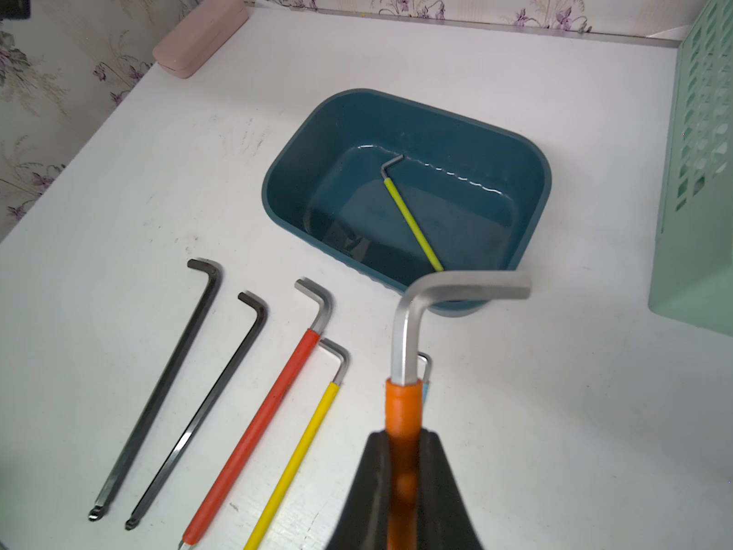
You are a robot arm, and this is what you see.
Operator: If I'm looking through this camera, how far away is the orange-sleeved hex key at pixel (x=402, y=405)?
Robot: 8.4 cm
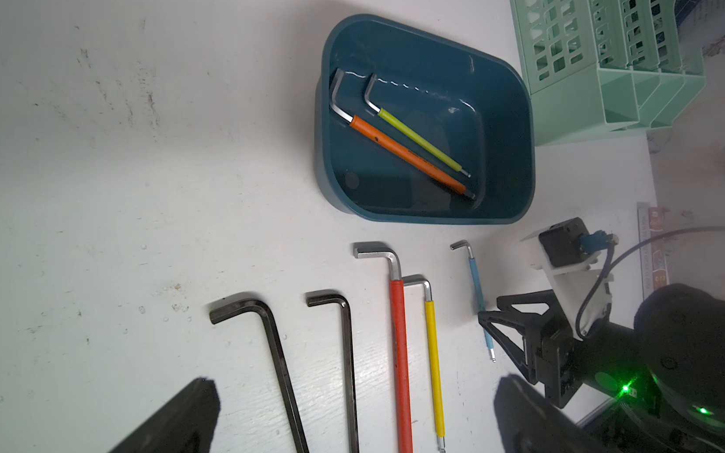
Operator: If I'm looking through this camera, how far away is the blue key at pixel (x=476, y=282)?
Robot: 36.7 cm
